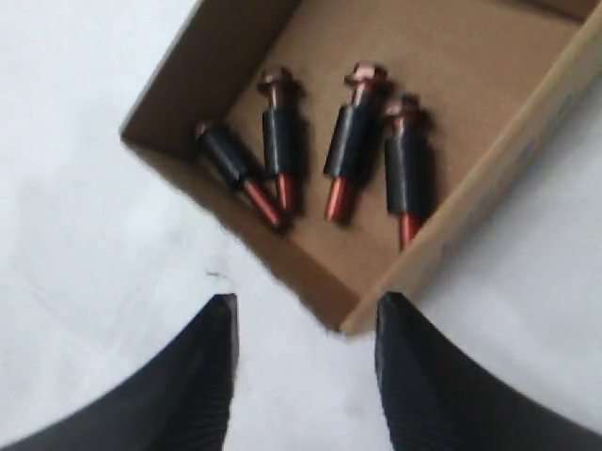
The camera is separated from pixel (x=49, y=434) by 6.2cm.
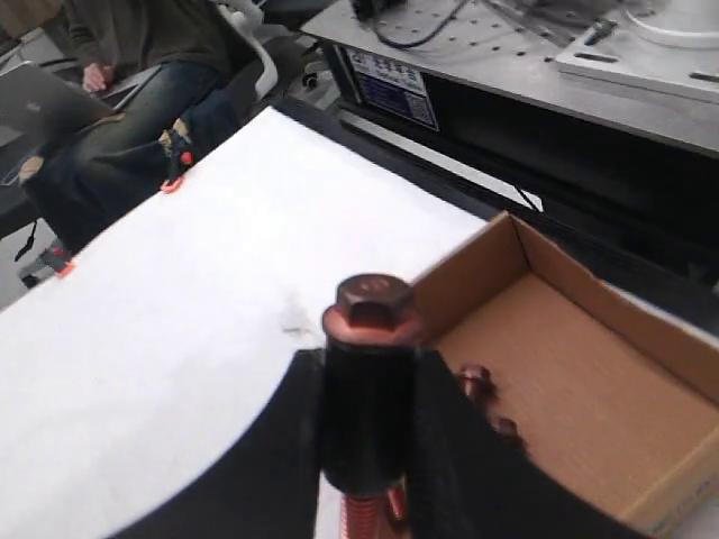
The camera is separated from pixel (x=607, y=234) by 31.0cm.
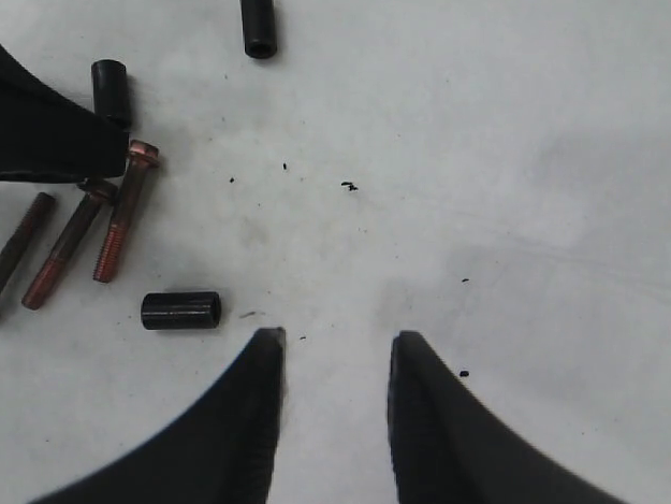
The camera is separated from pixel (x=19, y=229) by 27.8cm.
